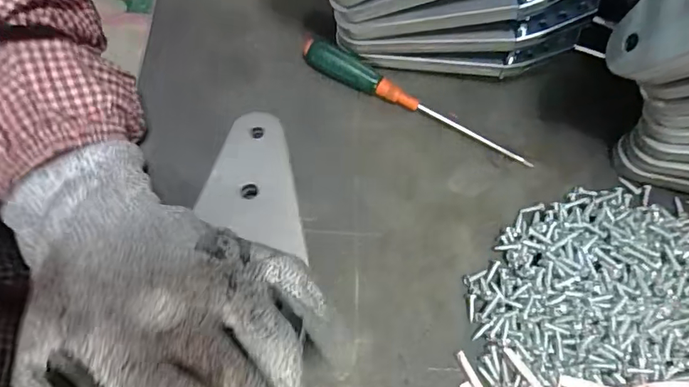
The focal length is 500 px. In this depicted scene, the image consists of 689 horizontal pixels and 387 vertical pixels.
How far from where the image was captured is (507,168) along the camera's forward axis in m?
0.30

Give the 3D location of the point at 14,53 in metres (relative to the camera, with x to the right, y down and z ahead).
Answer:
(-0.141, -0.060, 0.204)

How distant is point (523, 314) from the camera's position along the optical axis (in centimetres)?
26.1

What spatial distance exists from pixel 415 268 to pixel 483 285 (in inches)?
1.42

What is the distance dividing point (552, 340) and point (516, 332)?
0.02 m

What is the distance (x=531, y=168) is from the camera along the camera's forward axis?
0.969ft

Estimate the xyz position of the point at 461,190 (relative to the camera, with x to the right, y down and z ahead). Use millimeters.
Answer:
(67, -3, 289)

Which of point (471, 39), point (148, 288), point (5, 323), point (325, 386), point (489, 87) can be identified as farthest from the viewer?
point (5, 323)

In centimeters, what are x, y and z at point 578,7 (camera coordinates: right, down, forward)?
(12.3, -9.9, 26.4)

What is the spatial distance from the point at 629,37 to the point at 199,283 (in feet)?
0.69

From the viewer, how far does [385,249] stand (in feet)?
0.90

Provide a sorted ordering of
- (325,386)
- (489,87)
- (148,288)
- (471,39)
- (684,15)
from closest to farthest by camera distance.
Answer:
(148,288) → (684,15) → (325,386) → (471,39) → (489,87)

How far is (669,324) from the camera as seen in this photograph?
250 mm

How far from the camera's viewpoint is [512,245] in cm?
27.7

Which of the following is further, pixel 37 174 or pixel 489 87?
pixel 489 87

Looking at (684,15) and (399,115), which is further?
(399,115)

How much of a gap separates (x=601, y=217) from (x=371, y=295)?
134 mm

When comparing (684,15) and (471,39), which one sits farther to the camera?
(471,39)

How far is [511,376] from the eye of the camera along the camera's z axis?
25.6cm

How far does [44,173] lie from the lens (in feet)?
0.70

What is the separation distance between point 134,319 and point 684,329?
0.813 ft

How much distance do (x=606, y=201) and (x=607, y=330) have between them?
0.08m

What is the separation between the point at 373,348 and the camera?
0.853ft
